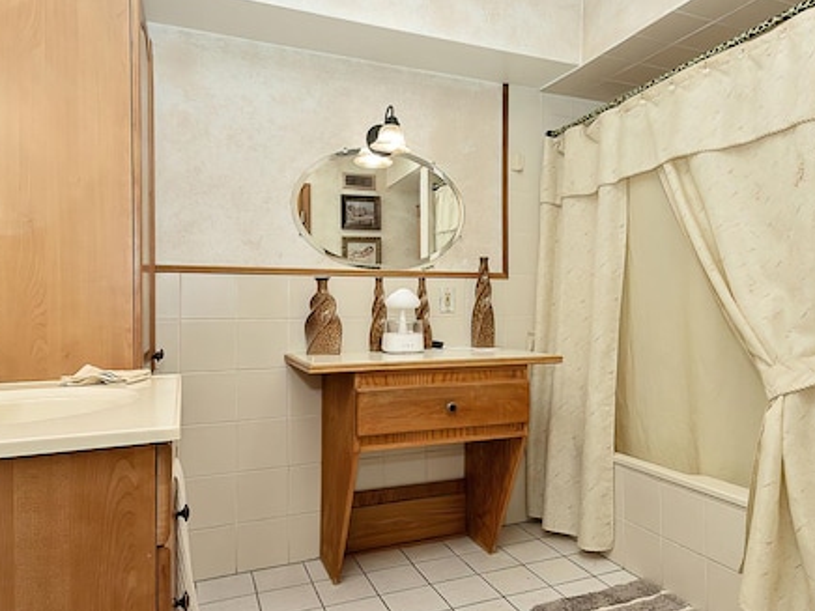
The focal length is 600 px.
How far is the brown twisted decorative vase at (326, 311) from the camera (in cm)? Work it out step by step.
Edge pixels: (323, 276), (323, 355)
True size ≈ 31.8 cm
Size in the image = 355 - 276 = 79 px
Distance = focal length * true size / size in the image = 600 * 31.8 / 79 = 241.5 cm
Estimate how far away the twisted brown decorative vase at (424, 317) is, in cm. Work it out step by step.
Edge pixels: (420, 276), (426, 348)
True size ≈ 32.4 cm
Size in the image = sqrt((426 - 420)^2 + (348 - 276)^2) = 72 px
Distance = focal length * true size / size in the image = 600 * 32.4 / 72 = 270.0 cm
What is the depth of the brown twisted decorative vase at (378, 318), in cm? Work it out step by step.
Edge pixels: (381, 277), (375, 352)
True size ≈ 32.2 cm
Size in the image = sqrt((381 - 375)^2 + (352 - 277)^2) = 75 px
Distance = focal length * true size / size in the image = 600 * 32.2 / 75 = 257.6 cm
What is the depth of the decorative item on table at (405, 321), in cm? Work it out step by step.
Edge pixels: (402, 288), (402, 354)
True size ≈ 26.8 cm
Size in the image = 354 - 288 = 66 px
Distance = focal length * true size / size in the image = 600 * 26.8 / 66 = 243.6 cm
